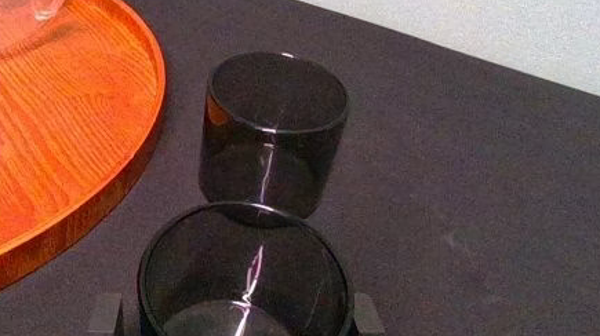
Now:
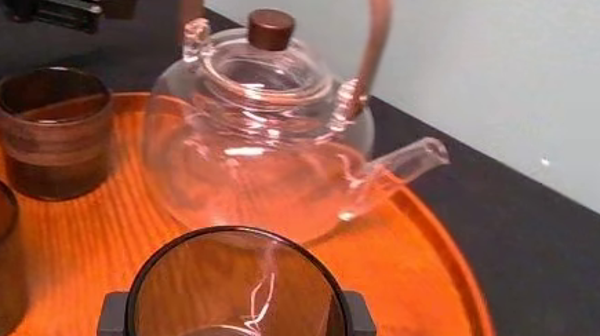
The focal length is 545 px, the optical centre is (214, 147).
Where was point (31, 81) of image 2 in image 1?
out of view
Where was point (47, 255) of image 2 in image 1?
out of view
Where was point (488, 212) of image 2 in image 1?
[197, 10]
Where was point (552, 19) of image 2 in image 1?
out of view
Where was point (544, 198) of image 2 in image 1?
out of view
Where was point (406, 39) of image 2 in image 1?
out of view
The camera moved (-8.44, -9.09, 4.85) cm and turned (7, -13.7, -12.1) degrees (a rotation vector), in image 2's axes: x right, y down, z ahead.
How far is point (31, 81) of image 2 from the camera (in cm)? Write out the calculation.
Same point in image 1: out of view, so can't triangulate
Depth ≈ 34.1 cm
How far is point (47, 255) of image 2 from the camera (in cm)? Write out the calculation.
Same point in image 1: out of view, so can't triangulate
Depth ≈ 30.0 cm
